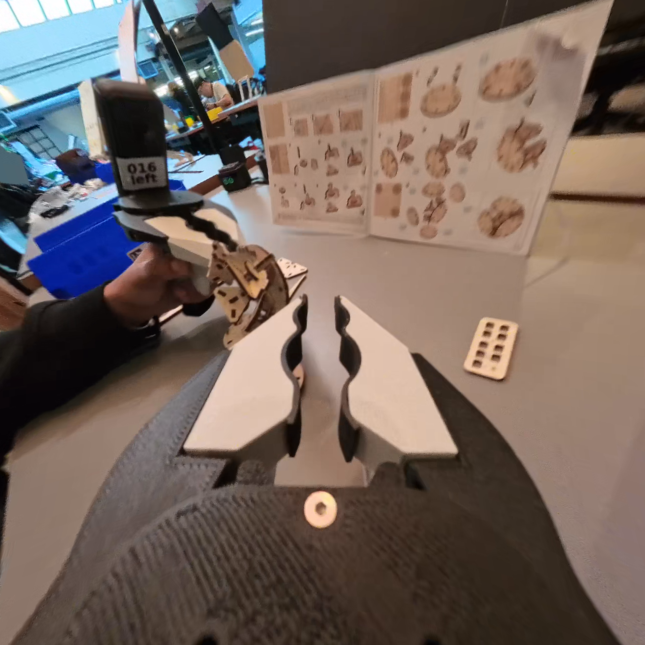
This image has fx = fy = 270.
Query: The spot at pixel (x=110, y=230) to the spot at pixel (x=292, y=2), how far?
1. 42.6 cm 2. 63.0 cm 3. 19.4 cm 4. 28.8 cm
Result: 1. 42.6 cm
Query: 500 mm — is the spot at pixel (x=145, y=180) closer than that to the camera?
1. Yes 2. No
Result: 1. Yes
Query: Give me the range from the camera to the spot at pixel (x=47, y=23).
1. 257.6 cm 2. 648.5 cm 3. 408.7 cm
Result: 3. 408.7 cm
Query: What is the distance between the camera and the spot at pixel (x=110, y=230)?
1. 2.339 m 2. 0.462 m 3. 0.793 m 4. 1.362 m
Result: 2. 0.462 m
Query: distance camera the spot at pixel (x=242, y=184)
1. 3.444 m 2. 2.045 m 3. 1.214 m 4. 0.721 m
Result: 4. 0.721 m
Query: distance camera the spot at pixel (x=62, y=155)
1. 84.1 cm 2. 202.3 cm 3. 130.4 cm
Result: 2. 202.3 cm
